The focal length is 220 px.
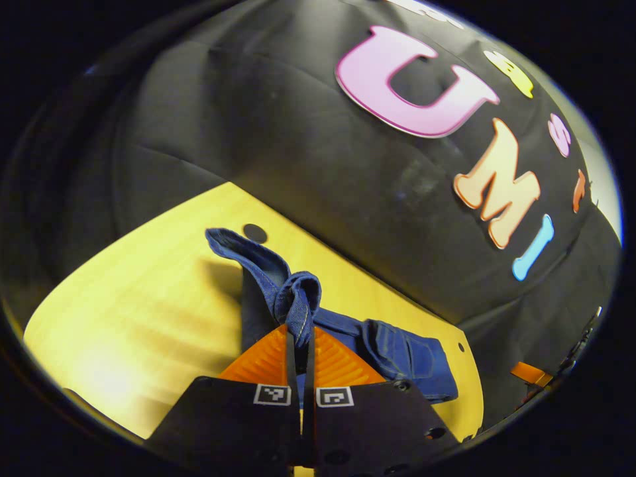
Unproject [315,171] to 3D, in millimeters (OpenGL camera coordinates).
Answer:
(-4, 162, -430)

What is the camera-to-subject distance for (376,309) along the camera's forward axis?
0.444 m

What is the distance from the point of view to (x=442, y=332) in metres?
0.553

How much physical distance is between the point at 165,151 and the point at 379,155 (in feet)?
1.621

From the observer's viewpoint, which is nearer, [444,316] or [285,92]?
[285,92]

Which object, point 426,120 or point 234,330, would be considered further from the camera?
point 426,120

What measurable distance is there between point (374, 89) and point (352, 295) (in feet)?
1.601

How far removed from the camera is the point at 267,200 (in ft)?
1.597

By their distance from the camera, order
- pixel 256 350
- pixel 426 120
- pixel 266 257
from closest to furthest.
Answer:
pixel 256 350 → pixel 266 257 → pixel 426 120

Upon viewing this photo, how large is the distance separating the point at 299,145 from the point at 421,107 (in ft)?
0.905

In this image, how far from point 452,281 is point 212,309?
0.633m

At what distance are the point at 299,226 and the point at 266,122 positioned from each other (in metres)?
0.290

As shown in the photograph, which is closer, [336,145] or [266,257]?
[266,257]

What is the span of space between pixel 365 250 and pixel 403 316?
0.748 ft

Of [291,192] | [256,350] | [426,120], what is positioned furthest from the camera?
[291,192]

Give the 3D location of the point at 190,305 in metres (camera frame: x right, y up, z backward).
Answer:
(-0.149, -0.090, -0.205)

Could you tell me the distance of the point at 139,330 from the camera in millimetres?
139

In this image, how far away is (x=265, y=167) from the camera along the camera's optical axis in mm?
435

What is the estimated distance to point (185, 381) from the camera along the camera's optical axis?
0.128 meters

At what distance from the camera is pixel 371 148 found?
0.383m

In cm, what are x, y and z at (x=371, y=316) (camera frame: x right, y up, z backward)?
(11.6, -18.6, -41.2)

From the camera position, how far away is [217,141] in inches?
15.61

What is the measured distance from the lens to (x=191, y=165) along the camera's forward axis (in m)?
0.419
